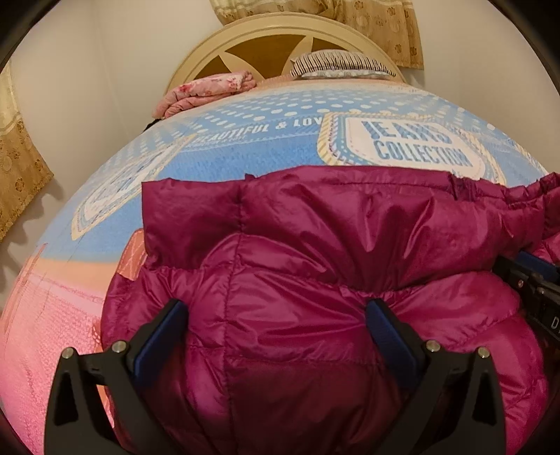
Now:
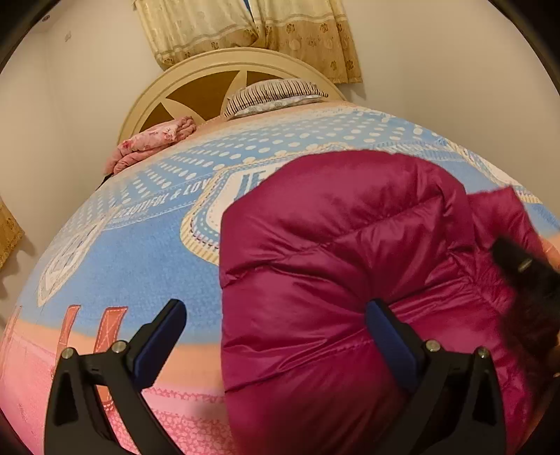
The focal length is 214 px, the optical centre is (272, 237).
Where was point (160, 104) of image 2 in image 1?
[218, 57]
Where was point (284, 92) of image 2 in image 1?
[353, 63]
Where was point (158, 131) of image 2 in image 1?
[221, 78]
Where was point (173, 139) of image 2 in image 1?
[238, 88]
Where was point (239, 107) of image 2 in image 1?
[307, 69]
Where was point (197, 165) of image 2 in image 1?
[290, 106]
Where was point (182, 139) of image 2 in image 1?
[246, 90]
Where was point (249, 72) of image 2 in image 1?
[315, 39]
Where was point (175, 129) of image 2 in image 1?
[241, 79]
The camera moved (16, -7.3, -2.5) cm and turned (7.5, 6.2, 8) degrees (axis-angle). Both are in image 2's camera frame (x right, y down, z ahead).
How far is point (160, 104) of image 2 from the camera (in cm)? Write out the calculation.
Match in image 1: (218, 57)
Lens distortion: too large to triangulate
Depth ≈ 120.0 cm
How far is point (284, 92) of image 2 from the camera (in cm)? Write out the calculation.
Match in image 1: (353, 63)
Lens distortion: too large to triangulate
Depth ≈ 104.6 cm
